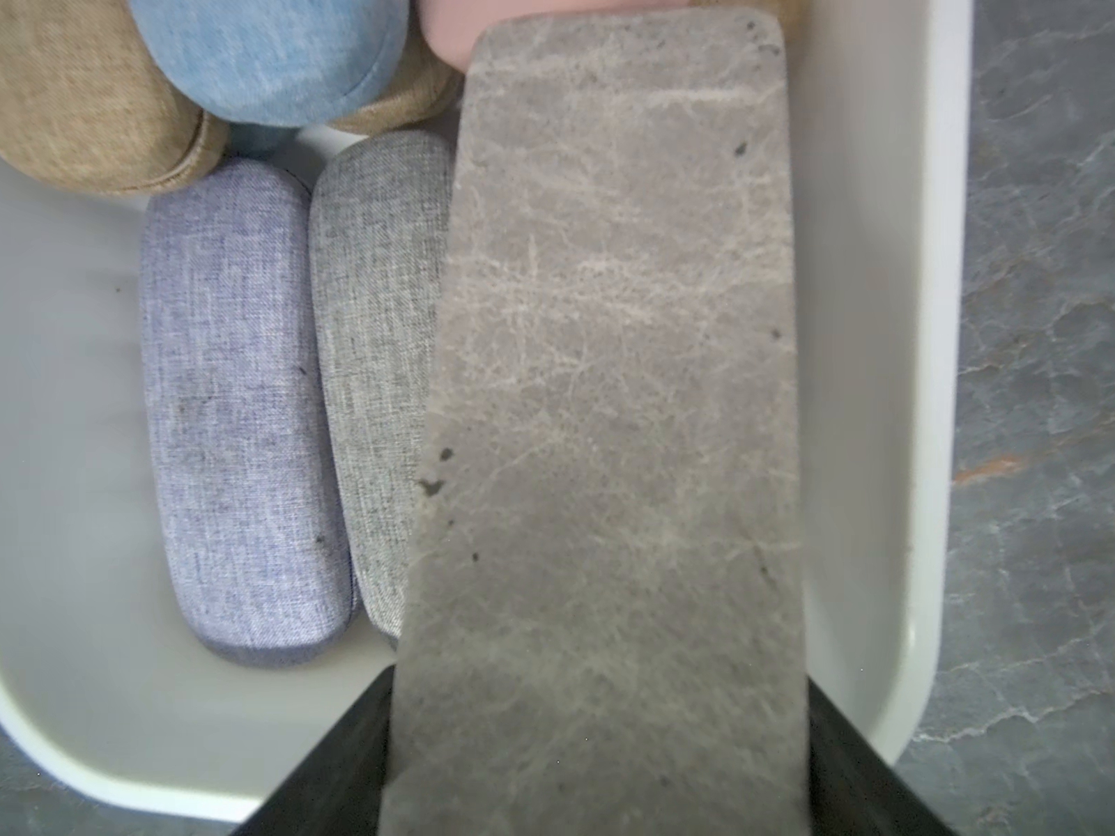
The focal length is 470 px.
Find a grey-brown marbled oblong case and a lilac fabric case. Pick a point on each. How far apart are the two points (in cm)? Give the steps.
Grey-brown marbled oblong case: at (605, 184), depth ≈ 8.5 cm
Lilac fabric case: at (238, 430), depth ≈ 14.5 cm
Gap across the image ≈ 12.0 cm
Depth gap = 14.5 − 8.5 = 6.0 cm
Total distance = √(gap across the image² + depth gap²) = √(12.0² + 6.0²) = 13.4 cm
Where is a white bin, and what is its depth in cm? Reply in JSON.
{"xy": [164, 729], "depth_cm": 14.0}
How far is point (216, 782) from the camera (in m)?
0.126
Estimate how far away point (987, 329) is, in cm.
15.5
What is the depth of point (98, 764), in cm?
12.8
